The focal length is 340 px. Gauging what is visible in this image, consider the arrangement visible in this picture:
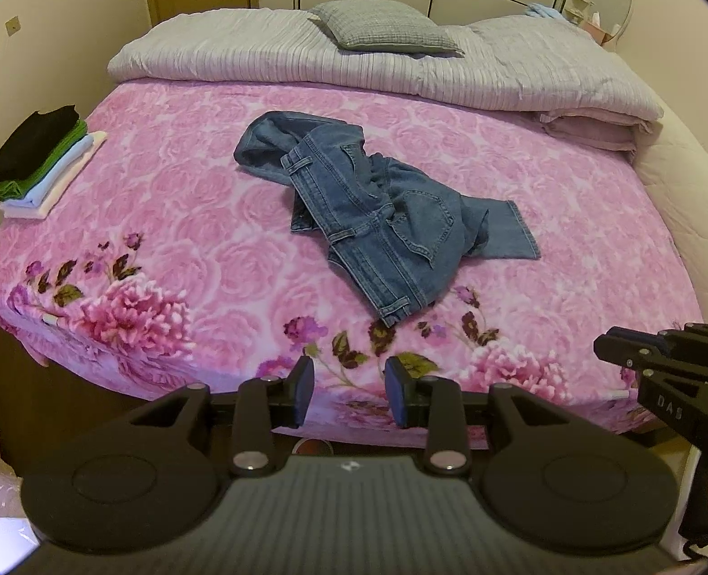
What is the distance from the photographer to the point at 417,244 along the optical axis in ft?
1.713

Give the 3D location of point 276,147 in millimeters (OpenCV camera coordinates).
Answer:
(-158, -287, 643)

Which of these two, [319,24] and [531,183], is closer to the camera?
[531,183]

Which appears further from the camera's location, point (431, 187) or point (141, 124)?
point (141, 124)

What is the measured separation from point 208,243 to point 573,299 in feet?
2.278

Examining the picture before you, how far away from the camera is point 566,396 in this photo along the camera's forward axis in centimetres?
47.3

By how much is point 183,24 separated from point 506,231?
138.5 centimetres

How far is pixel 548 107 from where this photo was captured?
2.727 feet

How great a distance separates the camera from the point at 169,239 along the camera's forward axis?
54.7 cm

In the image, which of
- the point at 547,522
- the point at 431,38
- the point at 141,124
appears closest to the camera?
the point at 547,522

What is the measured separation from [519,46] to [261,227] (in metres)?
1.099

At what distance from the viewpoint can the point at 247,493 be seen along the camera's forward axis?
0.052 m

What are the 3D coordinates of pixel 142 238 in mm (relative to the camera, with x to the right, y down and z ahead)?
(-391, -92, 540)

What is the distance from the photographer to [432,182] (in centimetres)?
58.5

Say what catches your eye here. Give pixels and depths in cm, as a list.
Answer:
- folded pink sheet [591,130]: 88.8 cm
- pink floral blanket [184,229]: 56.4 cm
- rolled grey duvet [275,53]: 78.4 cm
- grey pillow [383,28]: 80.7 cm

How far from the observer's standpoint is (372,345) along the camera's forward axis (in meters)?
0.490

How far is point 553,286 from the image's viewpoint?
587mm

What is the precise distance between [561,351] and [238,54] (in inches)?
42.58
